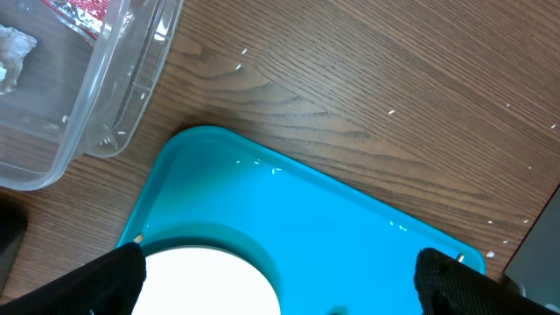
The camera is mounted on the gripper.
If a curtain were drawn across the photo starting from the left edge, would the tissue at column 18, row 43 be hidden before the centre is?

yes

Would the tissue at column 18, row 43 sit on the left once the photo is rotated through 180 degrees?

no

